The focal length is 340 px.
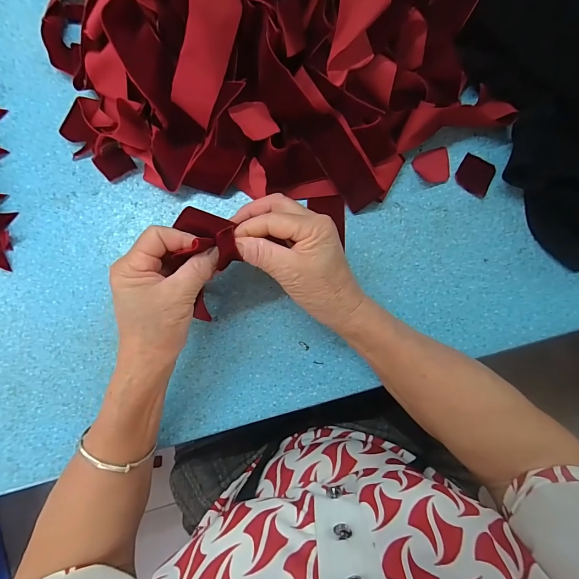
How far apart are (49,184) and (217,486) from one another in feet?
1.277

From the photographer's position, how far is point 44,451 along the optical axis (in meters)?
0.345

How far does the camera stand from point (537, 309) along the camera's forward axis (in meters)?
0.324

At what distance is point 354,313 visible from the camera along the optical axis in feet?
0.892

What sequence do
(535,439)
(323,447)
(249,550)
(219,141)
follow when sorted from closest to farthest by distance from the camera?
1. (249,550)
2. (535,439)
3. (219,141)
4. (323,447)

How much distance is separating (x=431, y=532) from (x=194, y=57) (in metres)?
0.379

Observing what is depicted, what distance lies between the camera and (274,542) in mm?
231

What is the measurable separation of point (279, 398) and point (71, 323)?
228 millimetres

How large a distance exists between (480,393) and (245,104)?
31.2 centimetres

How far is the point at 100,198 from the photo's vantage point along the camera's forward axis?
0.362m

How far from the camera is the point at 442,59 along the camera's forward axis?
0.291 metres

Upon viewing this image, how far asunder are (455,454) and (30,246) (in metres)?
0.462

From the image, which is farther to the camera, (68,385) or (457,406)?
(68,385)

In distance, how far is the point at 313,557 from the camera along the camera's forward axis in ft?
0.714

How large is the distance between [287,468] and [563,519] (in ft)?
0.729

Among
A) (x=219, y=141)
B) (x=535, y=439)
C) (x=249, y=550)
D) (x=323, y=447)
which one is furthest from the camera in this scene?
(x=323, y=447)

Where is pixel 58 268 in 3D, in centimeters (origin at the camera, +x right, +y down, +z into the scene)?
(-24.1, -2.2, 35.9)

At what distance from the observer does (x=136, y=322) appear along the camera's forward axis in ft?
0.803

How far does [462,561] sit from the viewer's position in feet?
0.663

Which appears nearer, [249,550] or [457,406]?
[249,550]

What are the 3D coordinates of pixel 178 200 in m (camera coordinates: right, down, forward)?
(-0.115, -0.093, 0.355)

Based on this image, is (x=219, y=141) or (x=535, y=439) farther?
(x=219, y=141)

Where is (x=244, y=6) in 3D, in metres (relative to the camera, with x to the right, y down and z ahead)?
(-0.033, -0.211, 0.256)
